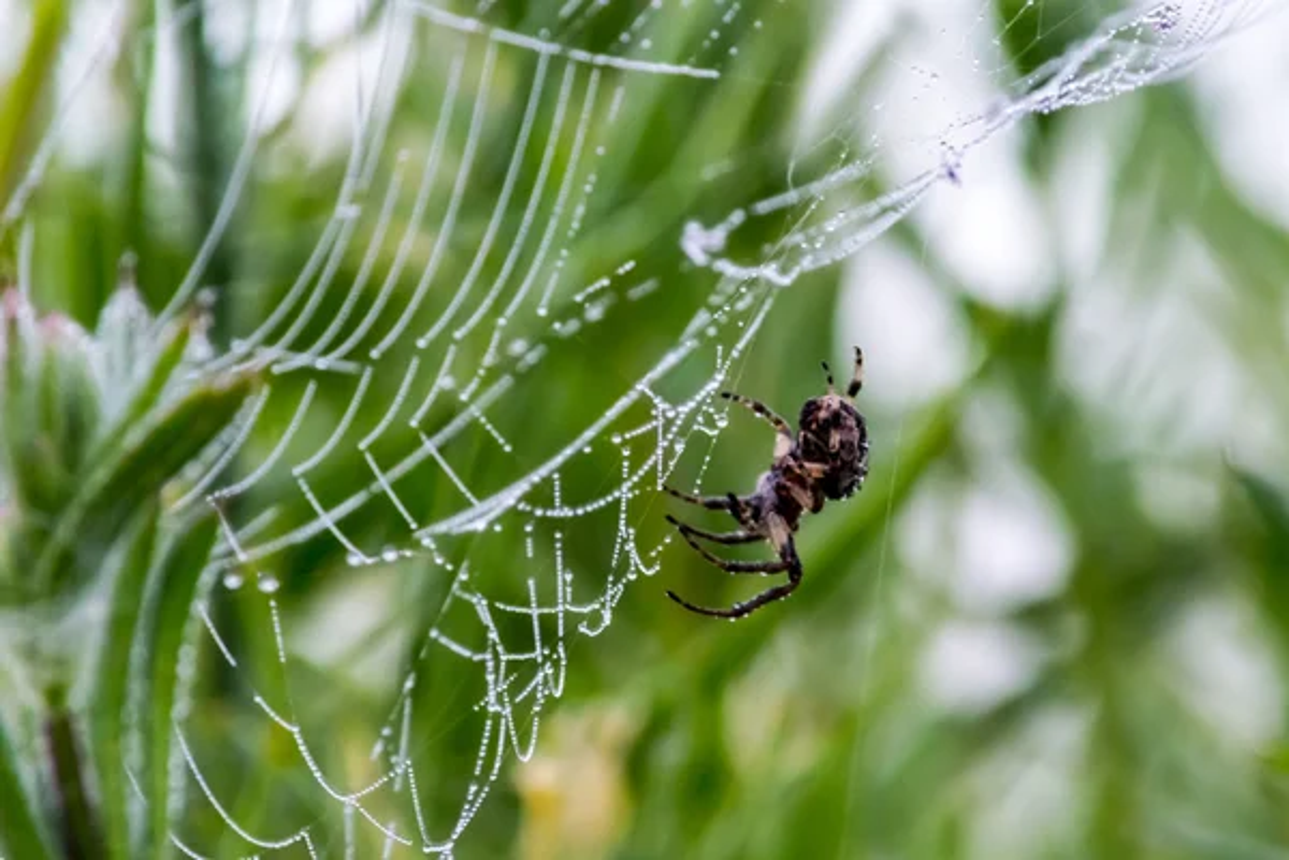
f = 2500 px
**How far are the green leaf located at <136, 478> and the spider located at <787, 489> from each other?**
around 3.7cm

**How broad is the spider?**
around 0.9cm

**How long does the spider measure from end to end?**
around 1.8cm

**How wide is the green leaf located at <136, 478>, for grasping purposes?**
around 0.3cm

**If I'm looking through this camera, how far away is the spider?**
around 14.5cm

